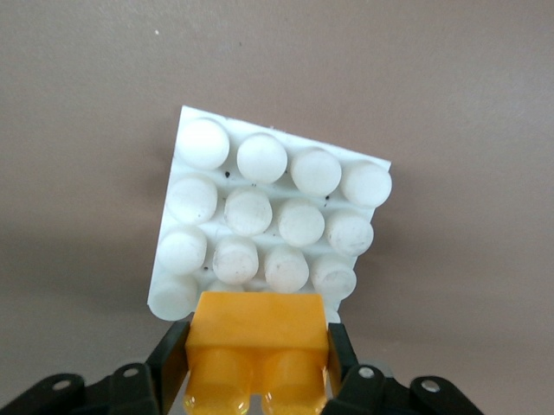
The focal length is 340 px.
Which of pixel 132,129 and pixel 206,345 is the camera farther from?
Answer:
pixel 132,129
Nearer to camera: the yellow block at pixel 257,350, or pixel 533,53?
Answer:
the yellow block at pixel 257,350
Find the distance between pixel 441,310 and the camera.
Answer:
259 millimetres
